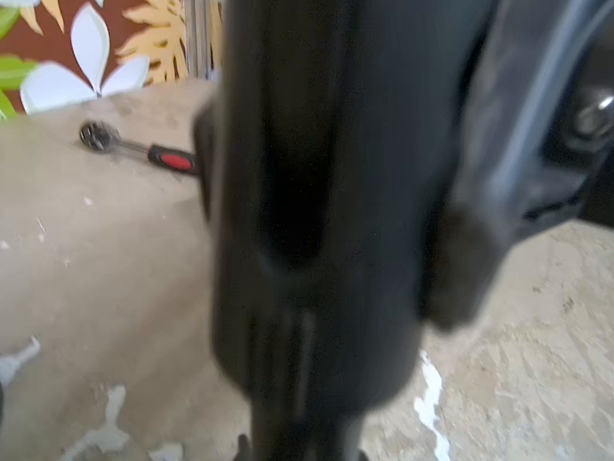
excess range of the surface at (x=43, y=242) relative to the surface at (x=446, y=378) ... 0.063 meters
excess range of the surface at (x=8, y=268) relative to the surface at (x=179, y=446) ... 0.082 meters
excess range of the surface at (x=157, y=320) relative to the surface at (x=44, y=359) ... 0.031 meters
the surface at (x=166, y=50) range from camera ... 0.725 meters
